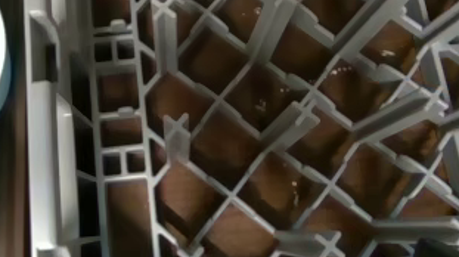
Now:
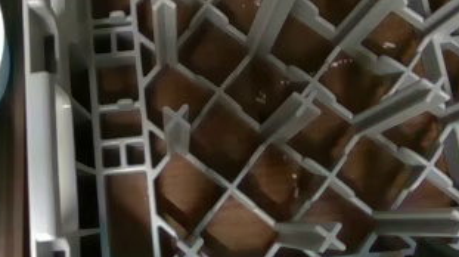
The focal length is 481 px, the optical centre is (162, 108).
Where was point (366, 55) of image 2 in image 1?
[366, 63]
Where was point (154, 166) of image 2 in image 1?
[154, 174]
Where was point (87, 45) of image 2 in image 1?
[88, 53]
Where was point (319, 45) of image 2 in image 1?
[318, 53]
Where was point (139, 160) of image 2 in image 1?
[139, 168]
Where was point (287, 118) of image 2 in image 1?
[286, 127]
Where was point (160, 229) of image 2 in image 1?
[160, 237]
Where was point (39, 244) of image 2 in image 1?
[40, 252]
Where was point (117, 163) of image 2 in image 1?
[118, 171]
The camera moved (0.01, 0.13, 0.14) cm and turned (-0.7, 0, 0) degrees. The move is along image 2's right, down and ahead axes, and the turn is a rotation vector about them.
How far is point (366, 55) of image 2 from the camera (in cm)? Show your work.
In image 1: (366, 63)
Lens distortion: small
With the camera's turn undone = (366, 63) rotated by (0.7, 0, 0) degrees = (366, 57)
Disparity in y = 57 − 55 = 2 px, too small to triangulate
Depth by eye ≈ 27.8 cm
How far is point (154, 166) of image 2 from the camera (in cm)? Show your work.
In image 1: (154, 174)
Lens distortion: small
With the camera's turn undone = (154, 174) rotated by (0.7, 0, 0) degrees = (154, 168)
Disparity in y = 168 − 166 = 2 px, too small to triangulate
Depth by eye ≈ 26.9 cm
